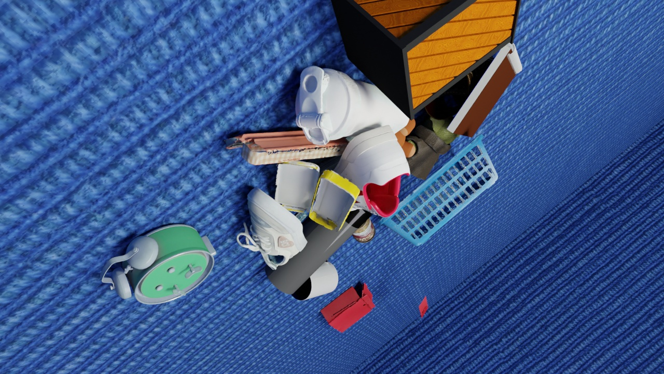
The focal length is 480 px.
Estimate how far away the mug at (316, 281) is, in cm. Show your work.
Opposite edges: (296, 299), (332, 264)
True span across the view ≈ 11.8 cm
Apparent span = √((332 - 296)² + (299 - 264)²) = 50 px
Depth = focal length · true span / apparent span = 480 · 11.8 / 50 = 113.3 cm
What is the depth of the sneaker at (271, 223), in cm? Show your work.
Opposite edges: (247, 198), (306, 243)
True span across the view ≈ 12.9 cm
Apparent span = √((306 - 247)² + (243 - 198)²) = 74 px
Depth = focal length · true span / apparent span = 480 · 12.9 / 74 = 83.7 cm
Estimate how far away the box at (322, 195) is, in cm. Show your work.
Opposite edges: (277, 169), (353, 206)
True span across the view ≈ 13.5 cm
Apparent span = √((353 - 277)² + (206 - 169)²) = 85 px
Depth = focal length · true span / apparent span = 480 · 13.5 / 85 = 76.2 cm
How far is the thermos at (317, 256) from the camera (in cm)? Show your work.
Opposite edges: (281, 291), (361, 210)
True span across the view ≈ 23.2 cm
Apparent span = √((361 - 281)² + (291 - 210)²) = 114 px
Depth = focal length · true span / apparent span = 480 · 23.2 / 114 = 97.7 cm
